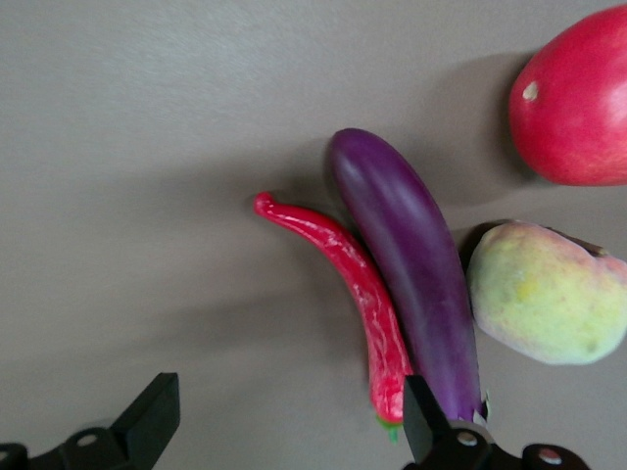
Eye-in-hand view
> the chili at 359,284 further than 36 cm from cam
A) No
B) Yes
A
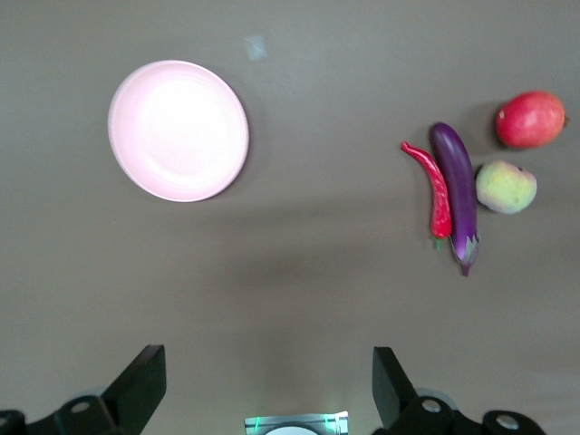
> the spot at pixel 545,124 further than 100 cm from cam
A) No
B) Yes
A
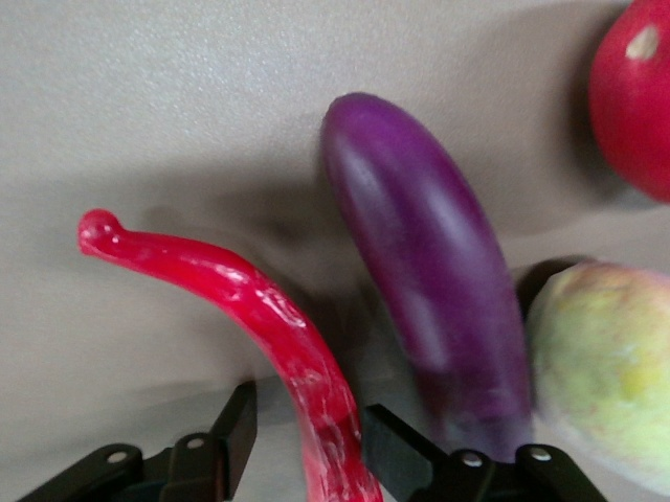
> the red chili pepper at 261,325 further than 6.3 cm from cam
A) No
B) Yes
B
